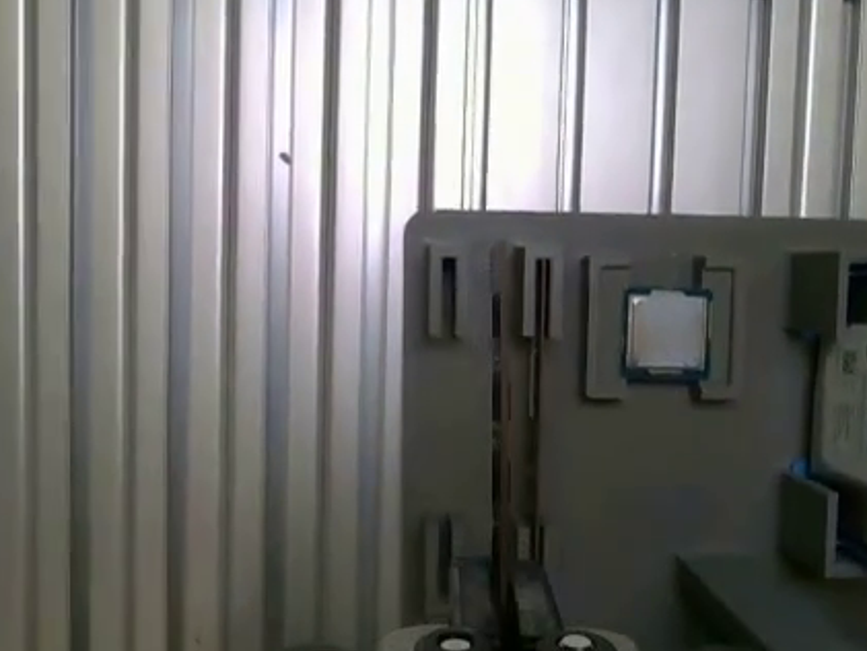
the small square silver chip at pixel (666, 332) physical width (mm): 32
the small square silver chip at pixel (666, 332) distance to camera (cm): 32.0
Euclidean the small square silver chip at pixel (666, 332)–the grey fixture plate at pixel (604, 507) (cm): 7.6
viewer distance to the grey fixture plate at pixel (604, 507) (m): 0.334
